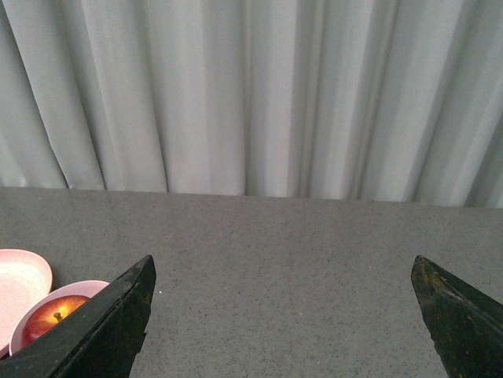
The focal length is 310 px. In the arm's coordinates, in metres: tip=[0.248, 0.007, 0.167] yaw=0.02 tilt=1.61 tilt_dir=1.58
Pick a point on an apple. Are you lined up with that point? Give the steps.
Apple: pixel (53, 311)
Spot straight below the gripper: below the picture
Offset right in the picture ≈ -0.243 m
Offset up in the picture ≈ 0.177 m
Picture right, in the arm's axes = (cos(yaw), sin(yaw)) = (cos(0.02), sin(0.02)) = (1.000, 0.020)
Picture up, in the arm's axes = (-sin(yaw), cos(yaw)) = (-0.020, 1.000)
Move = offset right × picture right + offset up × picture up = -0.243 × (1.000, 0.020) + 0.177 × (-0.020, 1.000) = (-0.247, 0.172) m
New position = tip + move = (0.248, 0.007) + (-0.247, 0.172) = (0.001, 0.179) m
Length of the move = √((-0.247)² + 0.172²) = 0.301 m
Lined up (within 0.02 m)? 0.301 ≥ 0.02, so no
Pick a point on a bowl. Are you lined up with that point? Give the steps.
Bowl: pixel (84, 287)
Spot straight below the gripper: below the picture
Offset right in the picture ≈ -0.232 m
Offset up in the picture ≈ 0.225 m
Picture right, in the arm's axes = (cos(yaw), sin(yaw)) = (cos(0.02), sin(0.02)) = (1.000, 0.020)
Picture up, in the arm's axes = (-sin(yaw), cos(yaw)) = (-0.020, 1.000)
Move = offset right × picture right + offset up × picture up = -0.232 × (1.000, 0.020) + 0.225 × (-0.020, 1.000) = (-0.237, 0.220) m
New position = tip + move = (0.248, 0.007) + (-0.237, 0.220) = (0.011, 0.227) m
Length of the move = √((-0.237)² + 0.220²) = 0.323 m
Lined up (within 0.02 m)? 0.323 ≥ 0.02, so no
